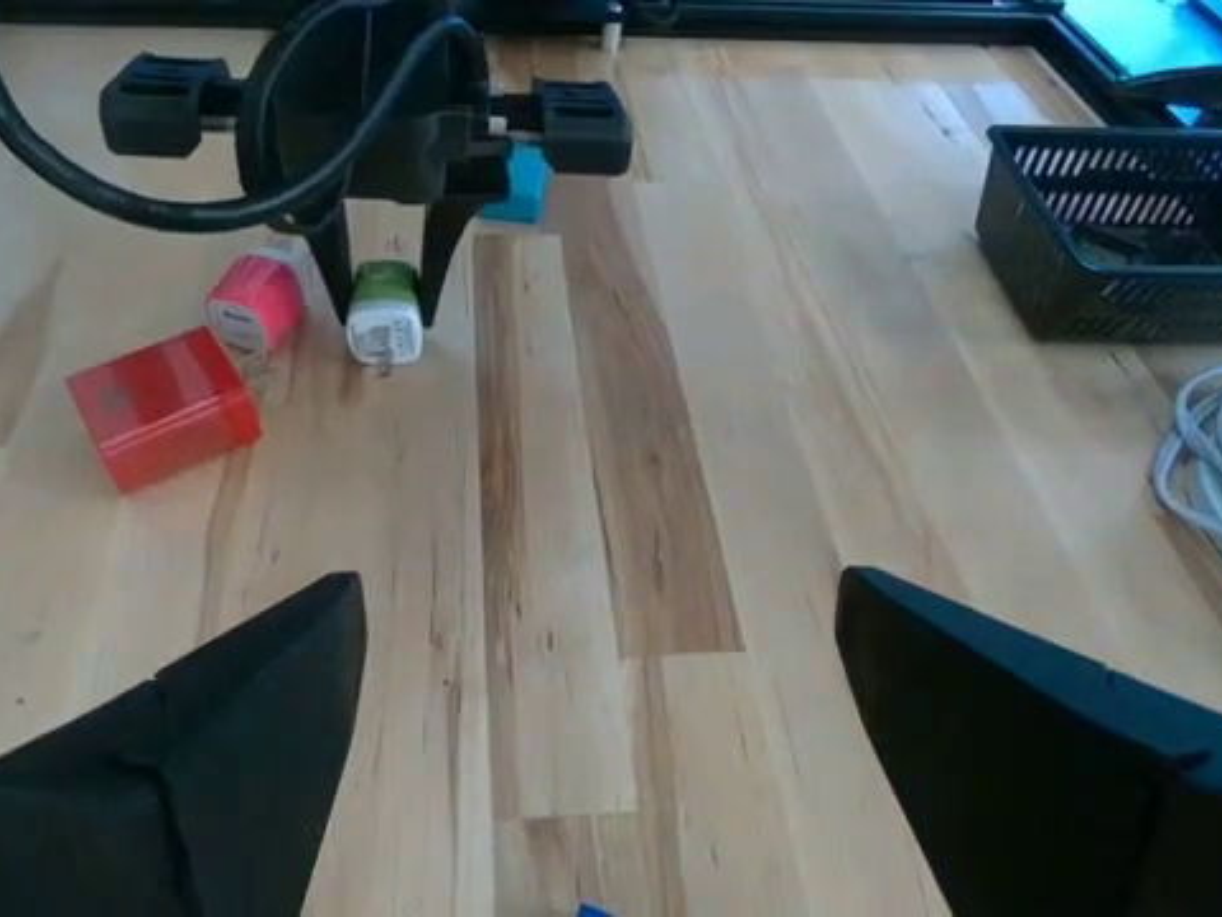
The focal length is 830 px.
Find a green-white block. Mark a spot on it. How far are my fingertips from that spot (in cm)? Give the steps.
Where the fingertips would meet: pixel (620, 598), depth ≈ 10.9 cm
Green-white block: pixel (383, 309), depth ≈ 33.2 cm
Ahead = object depth - fingertip depth = 33.2 - 10.9 = 22.3 cm
Right of the fingertips ≈ -7.4 cm
Down from the fingertips ≈ -7.8 cm
Distance = √(ahead² + right² + down²) = √(22.3² + (-7.4)² + (-7.8)²) = 24.8 cm
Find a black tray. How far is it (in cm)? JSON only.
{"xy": [1172, 233], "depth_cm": 44.0}
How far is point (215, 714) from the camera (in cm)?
6.7
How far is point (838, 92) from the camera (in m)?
0.525
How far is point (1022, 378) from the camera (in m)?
0.371
